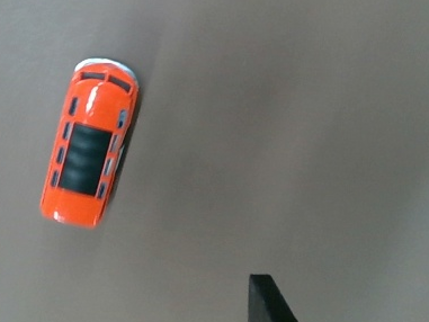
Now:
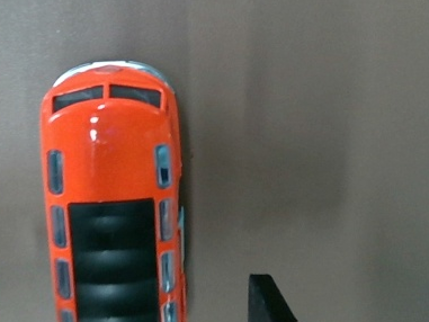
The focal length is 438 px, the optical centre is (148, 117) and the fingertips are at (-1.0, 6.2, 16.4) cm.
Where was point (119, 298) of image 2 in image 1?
[83, 171]
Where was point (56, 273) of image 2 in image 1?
[57, 151]
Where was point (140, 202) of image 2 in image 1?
[106, 132]
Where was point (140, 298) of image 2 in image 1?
[92, 174]
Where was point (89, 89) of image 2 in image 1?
[99, 74]
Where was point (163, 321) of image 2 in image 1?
[98, 189]
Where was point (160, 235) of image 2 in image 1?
[110, 149]
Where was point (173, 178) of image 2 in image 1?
[124, 126]
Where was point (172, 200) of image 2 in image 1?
[121, 136]
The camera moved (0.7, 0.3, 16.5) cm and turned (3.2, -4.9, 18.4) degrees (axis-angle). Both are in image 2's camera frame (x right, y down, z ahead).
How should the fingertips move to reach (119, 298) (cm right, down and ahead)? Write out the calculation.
Same point in image 1: (83, 171)
Lens distortion: small
Without the rotation = (83, 171) rotated by (-3.2, 4.9, -18.4) degrees = (144, 207)
Disparity in y = 207 - 298 = -91 px
Pixels from centre = 207 - 117 = 90 px
Depth = (focal length * move down - pixels from centre * move ahead) / disparity = (438 * 0.3 - 90 * 16.5) / (-91) = (131.4 - 1485) / (-91) = -1353.6 / (-91) = 14.9 cm
Right of the camera = (x - centre x) * depth / focal length = (119 - 148) * 14.9 / 438 = -1.0 cm
Down from the camera = (y - centre y) * depth / focal length = (298 - 117) * 14.9 / 438 = 6.2 cm
From the fingertips = (right, down, depth) - fingertips = (-1.0, 6.2, 14.9) - (-1.0, 6.2, 16.4) = (0.0, 0.0, -1.5) cm
Between the fingers? yes
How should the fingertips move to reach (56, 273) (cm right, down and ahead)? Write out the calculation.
Same point in image 1: (57, 151)
Lens distortion: small
Without the rotation = (57, 151) rotated by (-3.2, 4.9, -18.4) degrees = (113, 196)
Disparity in y = 196 - 273 = -77 px
Pixels from centre = 196 - 117 = 79 px
Depth = (focal length * move down - pixels from centre * move ahead) / disparity = (438 * 0.3 - 79 * 16.5) / (-77) = (131.4 - 1303.5) / (-77) = -1172.1 / (-77) = 15.2 cm
Right of the camera = (x - centre x) * depth / focal length = (56 - 148) * 15.2 / 438 = -3.2 cm
Down from the camera = (y - centre y) * depth / focal length = (273 - 117) * 15.2 / 438 = 5.4 cm
From the fingertips = (right, down, depth) - fingertips = (-3.2, 5.4, 15.2) - (-1.0, 6.2, 16.4) = (-2.2, -0.8, -1.2) cm
Between the fingers? maybe
